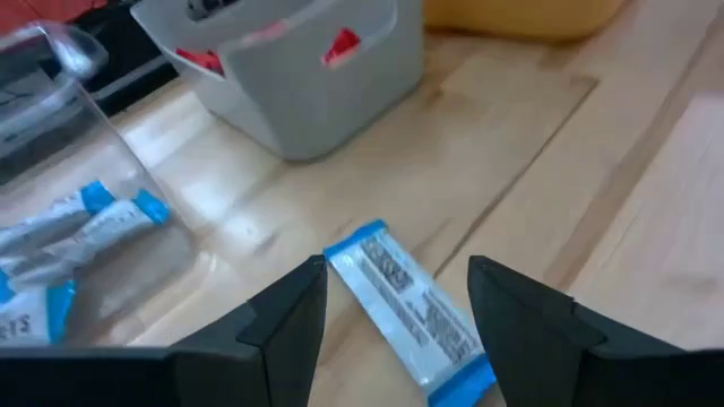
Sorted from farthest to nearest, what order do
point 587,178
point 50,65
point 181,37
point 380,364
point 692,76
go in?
1. point 181,37
2. point 50,65
3. point 692,76
4. point 587,178
5. point 380,364

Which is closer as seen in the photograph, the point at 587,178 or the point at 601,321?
the point at 601,321

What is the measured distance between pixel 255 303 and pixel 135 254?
0.587 feet

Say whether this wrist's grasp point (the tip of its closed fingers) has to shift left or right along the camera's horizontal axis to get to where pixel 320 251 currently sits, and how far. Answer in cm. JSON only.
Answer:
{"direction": "left", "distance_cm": 3.2}

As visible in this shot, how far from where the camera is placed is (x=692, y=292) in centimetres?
12.7

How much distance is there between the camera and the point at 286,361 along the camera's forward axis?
0.230 ft

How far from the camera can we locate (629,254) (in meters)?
0.141

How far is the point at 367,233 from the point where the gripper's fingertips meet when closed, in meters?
0.063

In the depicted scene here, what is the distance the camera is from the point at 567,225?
0.157 meters

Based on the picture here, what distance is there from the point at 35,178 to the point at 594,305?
0.412m

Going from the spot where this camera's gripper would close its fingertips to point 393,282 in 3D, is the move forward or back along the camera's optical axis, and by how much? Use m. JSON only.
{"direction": "forward", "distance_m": 0.037}

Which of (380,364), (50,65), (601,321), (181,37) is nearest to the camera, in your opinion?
(601,321)

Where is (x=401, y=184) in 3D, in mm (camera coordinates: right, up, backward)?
(19, 12, -197)

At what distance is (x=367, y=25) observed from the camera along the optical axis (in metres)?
0.199

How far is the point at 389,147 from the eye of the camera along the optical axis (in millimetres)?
220

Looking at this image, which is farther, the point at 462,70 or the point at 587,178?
the point at 462,70

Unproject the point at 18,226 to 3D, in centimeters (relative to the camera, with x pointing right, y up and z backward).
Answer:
(-22.2, -1.3, -23.2)

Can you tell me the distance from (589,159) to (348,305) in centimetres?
13.5

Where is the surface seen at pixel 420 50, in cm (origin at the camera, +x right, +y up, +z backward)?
(3.6, 10.3, -24.0)

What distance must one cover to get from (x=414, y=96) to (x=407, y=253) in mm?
127

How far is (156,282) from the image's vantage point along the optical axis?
194 millimetres

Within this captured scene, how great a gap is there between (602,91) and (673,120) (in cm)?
4.0

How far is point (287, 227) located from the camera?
197mm

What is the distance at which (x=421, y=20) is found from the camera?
0.228 metres

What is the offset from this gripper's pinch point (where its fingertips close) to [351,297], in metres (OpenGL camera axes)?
(-0.016, -0.021, -0.050)
